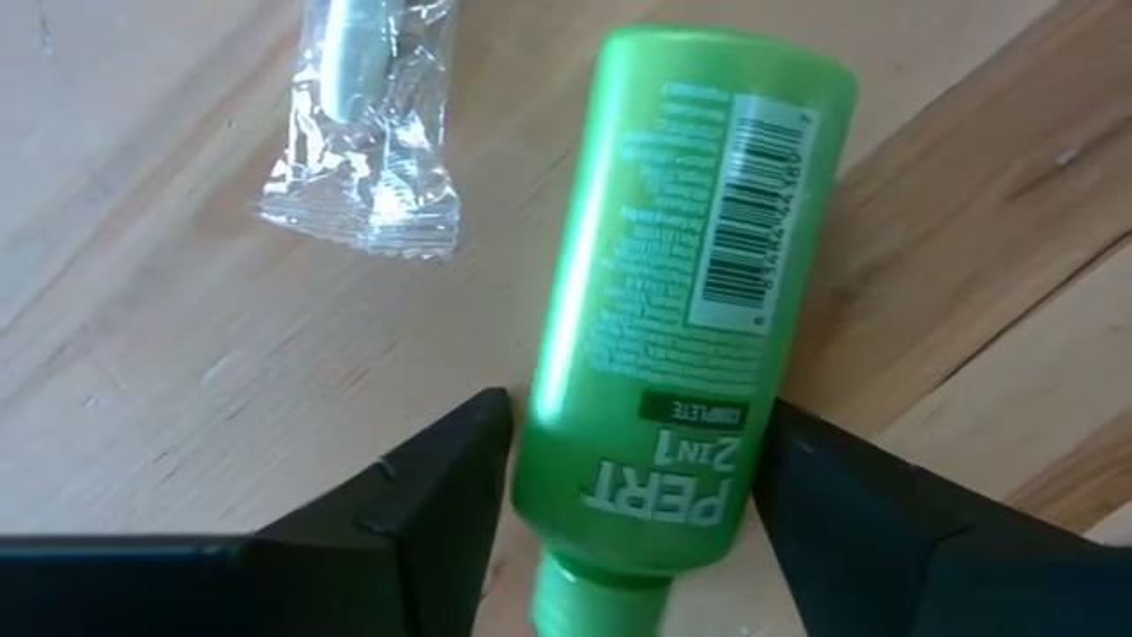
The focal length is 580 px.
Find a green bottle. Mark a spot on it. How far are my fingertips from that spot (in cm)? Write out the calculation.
Where the fingertips would meet: pixel (622, 423), depth ≈ 11.0 cm
Green bottle: pixel (720, 107), depth ≈ 7.5 cm
Forward = object depth - fingertip depth = 7.5 - 11.0 = -3.5 cm
Right of the fingertips ≈ 1.0 cm
Down from the fingertips ≈ -4.8 cm
Straight-line distance = √(forward² + right² + down²) = √((-3.5)² + 1.0² + (-4.8)²) = 6.0 cm
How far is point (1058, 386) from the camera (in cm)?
11.1
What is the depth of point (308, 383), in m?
0.11
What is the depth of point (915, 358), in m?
0.11
